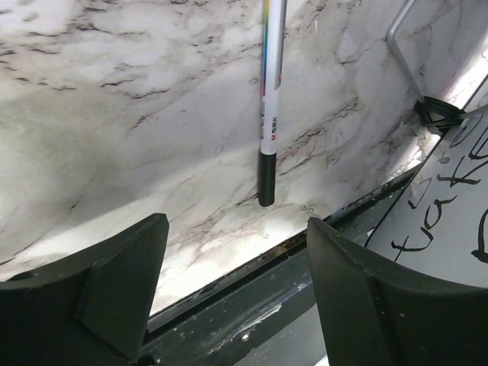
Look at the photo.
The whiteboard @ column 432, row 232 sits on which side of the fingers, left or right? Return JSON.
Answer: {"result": "right"}
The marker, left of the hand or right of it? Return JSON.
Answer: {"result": "right"}
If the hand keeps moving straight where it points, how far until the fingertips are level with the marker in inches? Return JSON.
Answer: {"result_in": 2.3}
